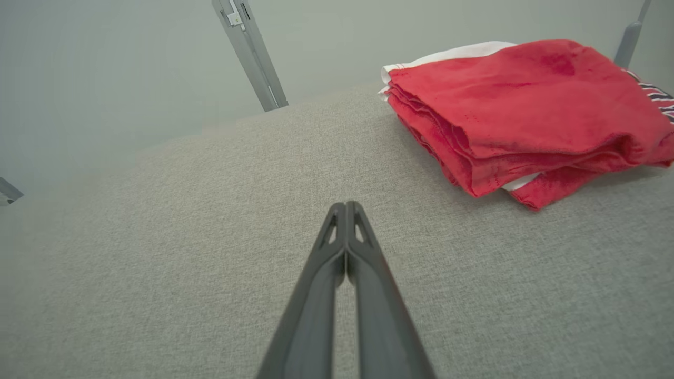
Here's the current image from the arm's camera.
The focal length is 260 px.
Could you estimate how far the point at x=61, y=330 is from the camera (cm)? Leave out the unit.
20.3

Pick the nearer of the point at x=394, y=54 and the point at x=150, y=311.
point at x=150, y=311

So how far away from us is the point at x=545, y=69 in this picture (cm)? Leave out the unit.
19.3

